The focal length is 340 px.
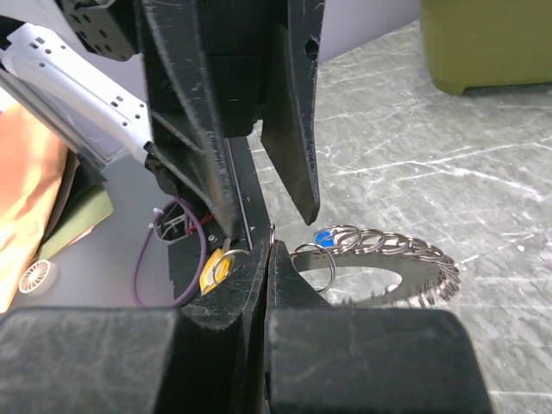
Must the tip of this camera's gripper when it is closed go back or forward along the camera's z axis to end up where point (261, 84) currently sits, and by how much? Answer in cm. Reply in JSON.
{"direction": "forward", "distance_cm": 4.0}

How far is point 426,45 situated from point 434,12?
71mm

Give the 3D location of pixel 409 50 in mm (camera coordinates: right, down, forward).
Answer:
(238, -290, 630)

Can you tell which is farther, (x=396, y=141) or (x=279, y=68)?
(x=396, y=141)

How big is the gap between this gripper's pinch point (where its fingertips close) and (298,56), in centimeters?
8.9

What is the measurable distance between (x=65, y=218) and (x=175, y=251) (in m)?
0.31

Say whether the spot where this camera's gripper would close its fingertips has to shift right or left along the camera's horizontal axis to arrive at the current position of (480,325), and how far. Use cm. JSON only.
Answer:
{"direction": "right", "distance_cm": 19.9}

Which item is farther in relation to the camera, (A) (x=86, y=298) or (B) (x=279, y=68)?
(A) (x=86, y=298)

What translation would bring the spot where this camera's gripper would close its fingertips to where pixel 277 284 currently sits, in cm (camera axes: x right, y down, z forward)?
(0.4, 0.3, -5.6)

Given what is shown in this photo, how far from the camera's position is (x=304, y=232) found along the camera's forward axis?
1.528 feet

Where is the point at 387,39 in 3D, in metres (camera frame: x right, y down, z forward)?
(0.212, -0.334, 0.678)

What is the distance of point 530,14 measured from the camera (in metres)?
0.39

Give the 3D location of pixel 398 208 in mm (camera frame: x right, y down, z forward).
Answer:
(149, 4, 438)

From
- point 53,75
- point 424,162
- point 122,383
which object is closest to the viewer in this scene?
point 122,383

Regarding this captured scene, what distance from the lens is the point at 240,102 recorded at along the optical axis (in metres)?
0.19

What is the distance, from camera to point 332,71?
67.5 centimetres

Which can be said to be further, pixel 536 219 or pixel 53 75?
pixel 53 75

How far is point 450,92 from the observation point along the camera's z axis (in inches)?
20.58

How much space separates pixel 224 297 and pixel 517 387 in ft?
1.08

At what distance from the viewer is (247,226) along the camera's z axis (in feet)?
1.67

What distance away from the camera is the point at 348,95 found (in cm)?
61.1

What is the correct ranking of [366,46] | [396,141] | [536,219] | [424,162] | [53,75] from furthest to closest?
[366,46] > [396,141] > [424,162] > [53,75] > [536,219]

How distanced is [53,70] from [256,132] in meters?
0.33

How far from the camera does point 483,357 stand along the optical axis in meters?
0.31

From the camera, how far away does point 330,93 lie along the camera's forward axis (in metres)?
0.63

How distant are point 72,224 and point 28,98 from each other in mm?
244

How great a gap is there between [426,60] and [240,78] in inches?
17.97
